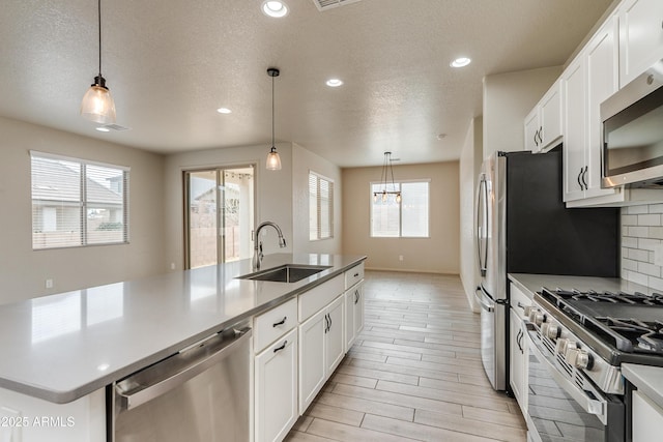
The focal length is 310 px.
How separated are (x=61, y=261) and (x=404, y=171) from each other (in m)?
7.00

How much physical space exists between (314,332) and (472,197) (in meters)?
3.37

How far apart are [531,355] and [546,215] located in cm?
102

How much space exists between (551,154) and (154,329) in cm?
255

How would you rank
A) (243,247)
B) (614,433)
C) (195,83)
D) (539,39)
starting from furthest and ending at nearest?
(243,247) > (195,83) > (539,39) > (614,433)

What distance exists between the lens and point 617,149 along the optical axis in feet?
4.40

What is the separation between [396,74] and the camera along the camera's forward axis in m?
2.92

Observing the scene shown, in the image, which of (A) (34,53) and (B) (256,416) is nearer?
(B) (256,416)

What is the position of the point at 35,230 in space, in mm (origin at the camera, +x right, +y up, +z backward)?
(-4239, -134, -4383)

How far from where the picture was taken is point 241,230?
599cm

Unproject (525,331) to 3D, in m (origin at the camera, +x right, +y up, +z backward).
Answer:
(1.12, -0.64, -1.76)

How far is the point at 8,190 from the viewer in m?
4.08

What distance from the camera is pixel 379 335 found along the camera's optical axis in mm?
3480

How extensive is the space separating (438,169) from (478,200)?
514 cm

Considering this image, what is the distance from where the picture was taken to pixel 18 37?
2.28 metres

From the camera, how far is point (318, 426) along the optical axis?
195 centimetres

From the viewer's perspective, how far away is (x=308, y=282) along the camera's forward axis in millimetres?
1966

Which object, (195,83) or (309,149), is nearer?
(195,83)

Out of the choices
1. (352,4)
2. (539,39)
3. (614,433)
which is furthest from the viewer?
(539,39)

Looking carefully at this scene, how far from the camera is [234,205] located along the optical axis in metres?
6.00

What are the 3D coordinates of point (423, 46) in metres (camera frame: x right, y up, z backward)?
(0.73, 1.40, -2.45)

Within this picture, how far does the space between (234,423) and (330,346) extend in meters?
1.13
